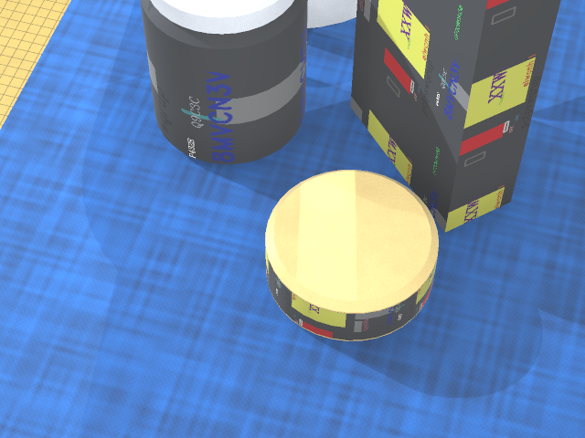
<question>Along the viewing direction, how far away is the spot at pixel 181,134?</question>
<answer>about 0.669 m</answer>
<question>Along the viewing direction, how far away is the spot at pixel 438,88?</question>
<answer>about 0.596 m</answer>
<question>Along the viewing direction, how far away is the spot at pixel 178,125?</question>
<answer>about 0.664 m</answer>
<question>Along the viewing direction, how far away is the can located at 351,255?</question>
<answer>about 0.609 m</answer>
<question>Along the viewing direction, how far away is the spot at pixel 221,55?</question>
<answer>about 0.608 m</answer>
<question>Along the viewing direction, how far away is the spot at pixel 432,99?</question>
<answer>about 0.607 m</answer>
